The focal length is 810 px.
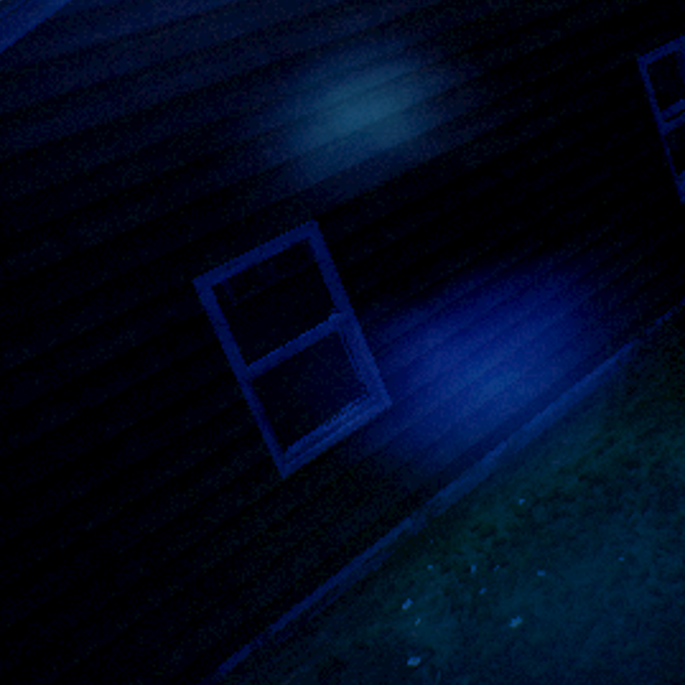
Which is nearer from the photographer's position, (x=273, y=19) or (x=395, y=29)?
(x=273, y=19)

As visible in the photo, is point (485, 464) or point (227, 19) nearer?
point (227, 19)

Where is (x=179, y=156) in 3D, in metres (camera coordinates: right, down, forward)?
(-1.10, -1.28, 5.53)

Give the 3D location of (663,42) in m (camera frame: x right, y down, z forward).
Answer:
(3.31, -3.09, 7.80)

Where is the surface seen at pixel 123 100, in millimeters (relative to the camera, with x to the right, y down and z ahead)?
(-1427, -1603, 5319)

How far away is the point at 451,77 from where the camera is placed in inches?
258

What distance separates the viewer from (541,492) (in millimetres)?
6171

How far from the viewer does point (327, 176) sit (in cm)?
609

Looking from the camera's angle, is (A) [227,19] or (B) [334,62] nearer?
(A) [227,19]

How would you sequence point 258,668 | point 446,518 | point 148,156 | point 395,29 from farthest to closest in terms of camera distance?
1. point 446,518
2. point 395,29
3. point 258,668
4. point 148,156

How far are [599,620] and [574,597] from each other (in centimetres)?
29

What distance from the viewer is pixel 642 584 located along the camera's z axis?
14.8ft

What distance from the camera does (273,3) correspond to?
18.8 feet

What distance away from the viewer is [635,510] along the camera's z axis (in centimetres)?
512

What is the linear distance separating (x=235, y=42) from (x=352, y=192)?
1406mm

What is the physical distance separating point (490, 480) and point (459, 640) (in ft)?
7.59

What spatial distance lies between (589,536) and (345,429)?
79.6 inches

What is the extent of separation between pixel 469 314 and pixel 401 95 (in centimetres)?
192

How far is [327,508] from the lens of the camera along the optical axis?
6360 millimetres

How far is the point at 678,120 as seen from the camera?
7982mm

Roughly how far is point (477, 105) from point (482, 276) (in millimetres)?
1468

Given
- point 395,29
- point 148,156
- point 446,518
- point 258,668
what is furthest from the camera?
point 446,518

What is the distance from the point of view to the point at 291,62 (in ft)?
19.2
